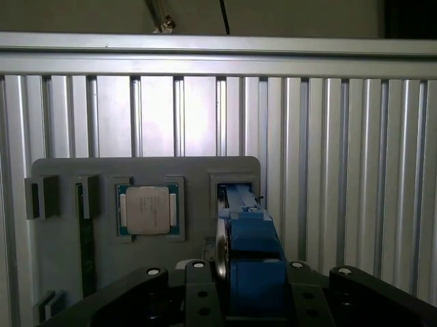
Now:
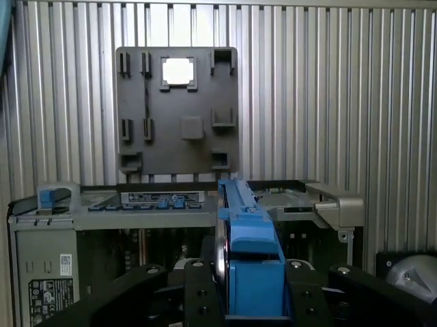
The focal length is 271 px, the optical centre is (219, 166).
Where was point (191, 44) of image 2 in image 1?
[174, 152]
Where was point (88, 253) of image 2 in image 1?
out of view
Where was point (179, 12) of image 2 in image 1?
[153, 92]
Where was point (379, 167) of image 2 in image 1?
out of view
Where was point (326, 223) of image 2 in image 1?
out of view
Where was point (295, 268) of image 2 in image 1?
on the gripper
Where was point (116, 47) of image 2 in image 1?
[34, 158]
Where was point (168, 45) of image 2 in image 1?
[131, 154]
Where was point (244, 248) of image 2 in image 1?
moved
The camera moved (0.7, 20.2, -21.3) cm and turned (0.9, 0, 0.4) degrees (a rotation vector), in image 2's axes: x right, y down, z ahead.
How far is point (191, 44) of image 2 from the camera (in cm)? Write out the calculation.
In image 1: (174, 152)
Lens distortion: small
Without the rotation = (174, 152) rotated by (-0.9, 0, -0.4) degrees = (174, 157)
Disparity in y = 157 - 44 = 113 px
Pixels from centre = 157 - 166 = -9 px
Depth = (focal length * move down - pixels from centre * move ahead) / disparity = (271 * 20.2 - (-9) * (-21.3)) / 113 = (5474.2 - 191.7) / 113 = 5282.5 / 113 = 46.7 cm
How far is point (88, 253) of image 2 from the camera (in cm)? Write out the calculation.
In image 1: out of view, so can't triangulate
Depth ≈ 33.9 cm
